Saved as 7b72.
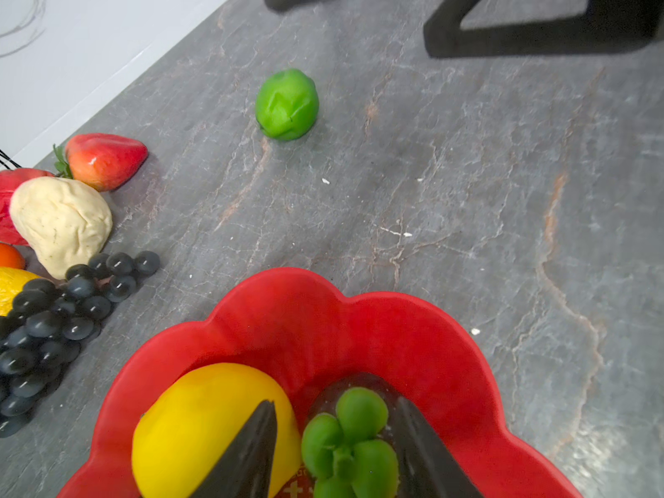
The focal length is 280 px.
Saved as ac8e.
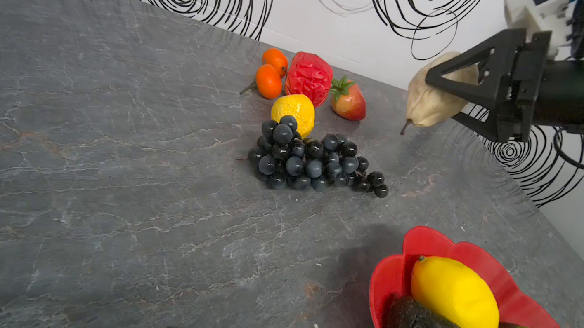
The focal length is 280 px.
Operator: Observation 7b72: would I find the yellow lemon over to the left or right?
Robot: Left
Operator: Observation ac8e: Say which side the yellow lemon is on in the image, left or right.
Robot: Right
